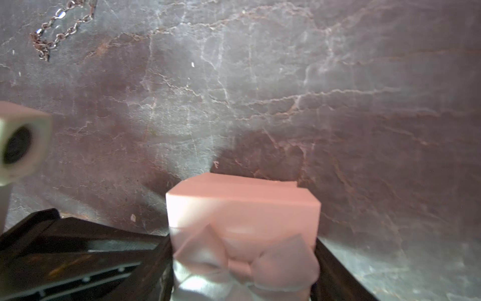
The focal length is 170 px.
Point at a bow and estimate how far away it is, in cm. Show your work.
Position in the image: (283, 271)
Opposite edges: (173, 258), (319, 272)
Apparent span = √((319 − 173)² + (272 − 258)²) = 147 px
Physical span ≈ 6.4 cm
Depth = focal length × physical span ÷ apparent span = 170 × 6.4 ÷ 147 = 7.4 cm
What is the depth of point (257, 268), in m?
0.072
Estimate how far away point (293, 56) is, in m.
0.119
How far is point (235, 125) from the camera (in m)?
0.133
